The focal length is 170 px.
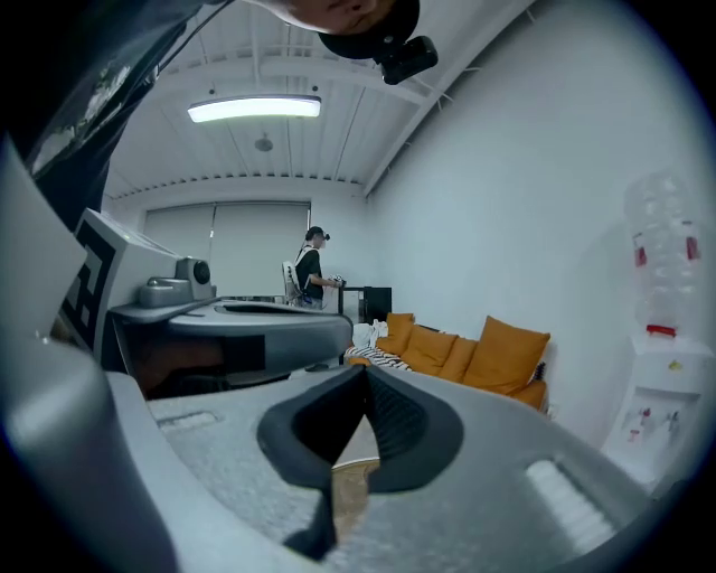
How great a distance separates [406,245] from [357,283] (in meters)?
1.242

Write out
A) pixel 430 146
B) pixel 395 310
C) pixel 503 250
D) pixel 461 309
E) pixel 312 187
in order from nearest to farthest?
pixel 503 250, pixel 461 309, pixel 430 146, pixel 395 310, pixel 312 187

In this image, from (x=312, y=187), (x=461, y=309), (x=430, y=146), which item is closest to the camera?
(x=461, y=309)

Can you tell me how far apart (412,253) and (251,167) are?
2854 mm

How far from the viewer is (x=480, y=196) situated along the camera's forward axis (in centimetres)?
99.2

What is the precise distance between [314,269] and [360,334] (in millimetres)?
964

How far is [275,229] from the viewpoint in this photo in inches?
110.47

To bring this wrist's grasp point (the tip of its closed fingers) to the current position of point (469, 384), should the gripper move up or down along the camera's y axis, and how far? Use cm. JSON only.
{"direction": "down", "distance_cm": 55.5}

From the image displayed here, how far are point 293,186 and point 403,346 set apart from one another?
3.045 meters

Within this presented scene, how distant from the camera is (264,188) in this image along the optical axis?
250.2cm

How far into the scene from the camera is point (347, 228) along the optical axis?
293.9cm

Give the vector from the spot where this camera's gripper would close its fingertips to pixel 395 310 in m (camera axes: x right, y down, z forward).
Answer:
(0.503, 0.280, 2.137)

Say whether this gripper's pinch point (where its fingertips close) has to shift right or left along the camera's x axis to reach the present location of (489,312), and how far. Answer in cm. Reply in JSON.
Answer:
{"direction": "right", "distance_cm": 90.2}

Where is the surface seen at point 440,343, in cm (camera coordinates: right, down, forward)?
(63.2, 44.3, 120.3)

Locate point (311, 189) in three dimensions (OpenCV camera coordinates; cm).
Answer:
(-84.6, -172.7, 273.2)

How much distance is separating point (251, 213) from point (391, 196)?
248.4cm

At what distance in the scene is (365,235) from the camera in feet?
9.894

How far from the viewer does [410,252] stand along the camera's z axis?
6.270 ft

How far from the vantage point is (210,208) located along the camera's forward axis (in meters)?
2.433

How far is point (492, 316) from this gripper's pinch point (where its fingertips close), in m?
1.252

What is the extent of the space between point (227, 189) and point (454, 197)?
11.344ft

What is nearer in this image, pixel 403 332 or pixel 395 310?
pixel 403 332

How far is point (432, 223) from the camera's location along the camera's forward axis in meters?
1.525

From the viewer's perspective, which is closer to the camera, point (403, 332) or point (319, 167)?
point (403, 332)

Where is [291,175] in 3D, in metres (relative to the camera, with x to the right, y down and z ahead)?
(-1.172, -1.931, 2.519)

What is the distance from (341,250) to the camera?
2915 millimetres

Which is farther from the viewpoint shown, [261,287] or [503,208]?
[261,287]
